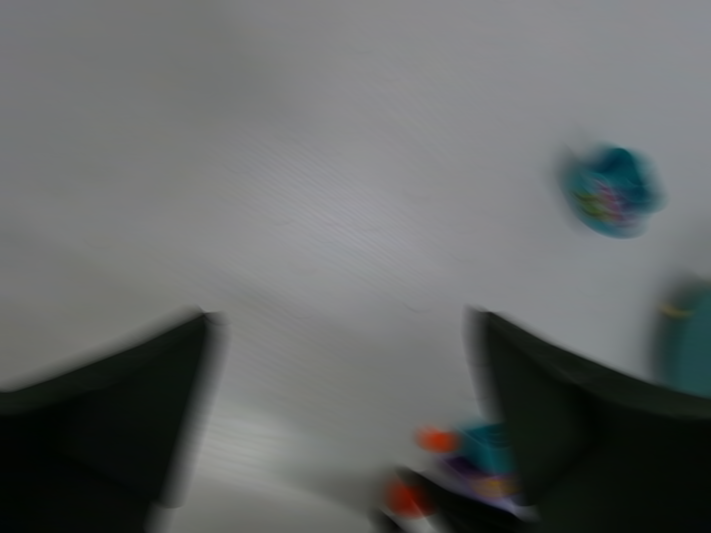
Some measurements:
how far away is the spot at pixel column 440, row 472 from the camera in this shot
About 31.7 cm.
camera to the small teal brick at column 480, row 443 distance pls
About 30.3 cm.
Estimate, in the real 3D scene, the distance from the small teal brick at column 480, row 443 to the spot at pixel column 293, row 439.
About 13.2 cm.
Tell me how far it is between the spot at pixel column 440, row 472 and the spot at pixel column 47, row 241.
About 28.5 cm.
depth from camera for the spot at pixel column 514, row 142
About 30.9 cm.
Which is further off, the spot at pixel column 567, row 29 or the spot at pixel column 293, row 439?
The spot at pixel column 567, row 29.
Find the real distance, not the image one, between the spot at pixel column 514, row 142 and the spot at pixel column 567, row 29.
About 9.7 cm.
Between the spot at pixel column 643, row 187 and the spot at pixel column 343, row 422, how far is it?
About 27.4 cm.
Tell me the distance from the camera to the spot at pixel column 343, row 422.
About 27.6 cm.
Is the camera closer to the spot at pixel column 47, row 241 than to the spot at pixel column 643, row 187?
Yes.
